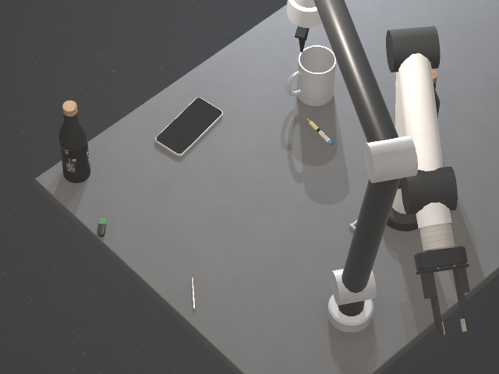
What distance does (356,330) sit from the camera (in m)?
3.638

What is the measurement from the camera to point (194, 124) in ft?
12.981

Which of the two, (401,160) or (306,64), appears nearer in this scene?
(401,160)

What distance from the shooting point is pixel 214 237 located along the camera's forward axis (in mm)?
3783

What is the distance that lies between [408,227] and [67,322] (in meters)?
1.293

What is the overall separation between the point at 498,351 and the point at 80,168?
143.3 cm

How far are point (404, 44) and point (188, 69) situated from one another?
1834 millimetres

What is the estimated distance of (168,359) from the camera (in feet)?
15.337

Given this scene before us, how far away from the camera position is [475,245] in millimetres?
3779

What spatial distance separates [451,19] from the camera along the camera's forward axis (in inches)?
164.03

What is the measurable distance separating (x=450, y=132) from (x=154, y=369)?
1.155 metres

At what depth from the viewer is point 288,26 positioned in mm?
4145

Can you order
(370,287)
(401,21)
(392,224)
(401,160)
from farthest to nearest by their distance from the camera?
(401,21), (392,224), (370,287), (401,160)

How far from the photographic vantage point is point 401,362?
467.9 centimetres

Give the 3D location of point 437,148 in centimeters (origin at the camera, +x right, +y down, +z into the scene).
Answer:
(36.6, -7.5, 343.7)

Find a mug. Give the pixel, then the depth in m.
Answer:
(314,75), 3.919 m

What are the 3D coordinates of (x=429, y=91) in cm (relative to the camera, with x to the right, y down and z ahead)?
(35.6, -18.8, 348.5)
